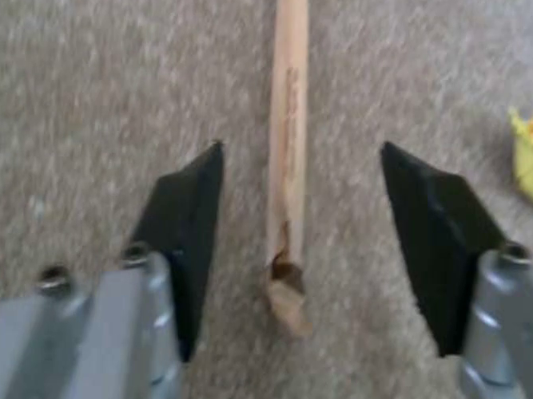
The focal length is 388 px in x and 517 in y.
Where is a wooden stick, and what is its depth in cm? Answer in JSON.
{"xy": [288, 88], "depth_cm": 17.3}
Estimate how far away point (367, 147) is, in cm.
19.7
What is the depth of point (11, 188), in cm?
13.1
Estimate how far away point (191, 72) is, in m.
0.18
